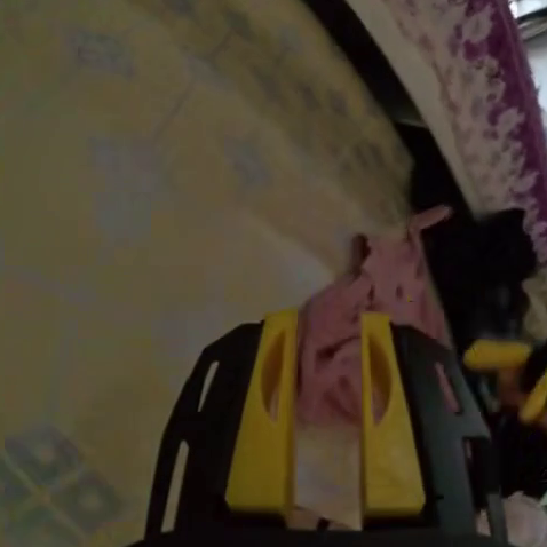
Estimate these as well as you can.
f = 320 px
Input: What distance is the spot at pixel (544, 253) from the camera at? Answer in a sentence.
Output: The spot at pixel (544, 253) has a depth from the camera of 48.7 in.
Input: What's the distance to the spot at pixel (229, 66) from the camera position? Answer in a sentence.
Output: From where the picture was taken, the spot at pixel (229, 66) is about 17.1 in away.
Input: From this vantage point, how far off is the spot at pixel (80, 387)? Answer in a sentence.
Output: The spot at pixel (80, 387) sits 7.3 in from the camera.
